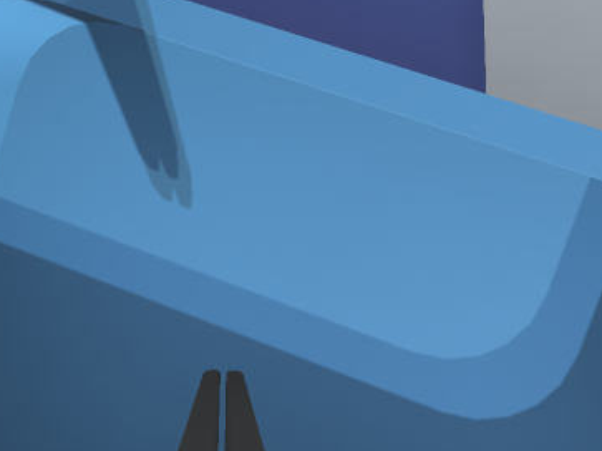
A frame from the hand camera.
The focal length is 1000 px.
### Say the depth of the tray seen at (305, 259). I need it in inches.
6.6 in.

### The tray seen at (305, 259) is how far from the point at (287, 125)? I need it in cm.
2.2 cm.

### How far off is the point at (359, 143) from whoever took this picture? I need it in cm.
16.4 cm.

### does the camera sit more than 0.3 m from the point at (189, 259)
Nope.

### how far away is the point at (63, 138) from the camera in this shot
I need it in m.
0.173 m.

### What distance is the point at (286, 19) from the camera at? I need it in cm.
17.0 cm.

